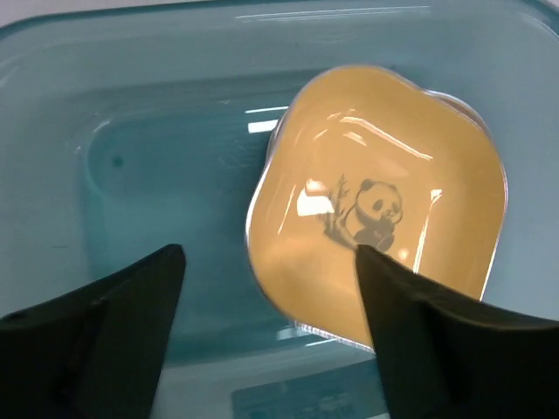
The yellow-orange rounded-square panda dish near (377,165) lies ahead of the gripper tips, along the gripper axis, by 81 millimeters.
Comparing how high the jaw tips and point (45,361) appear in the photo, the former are higher.
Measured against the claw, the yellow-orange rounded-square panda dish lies right.
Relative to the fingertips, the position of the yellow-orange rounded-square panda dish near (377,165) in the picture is higher.
